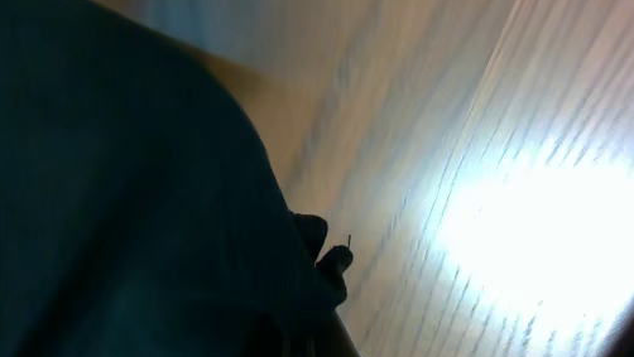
Q1. Can you tell how far the spot at <53, 187> is from the camera? Roughly is fine. Write numbers in words.
A1. Eight inches

Q2. How much distance separates the camera from the spot at <609, 149>? Roughly is fine. Write numbers in words.
A2. Seven inches

Q3. Which has the larger depth value, the spot at <418, 22> or the spot at <488, 309>?
A3. The spot at <488, 309>

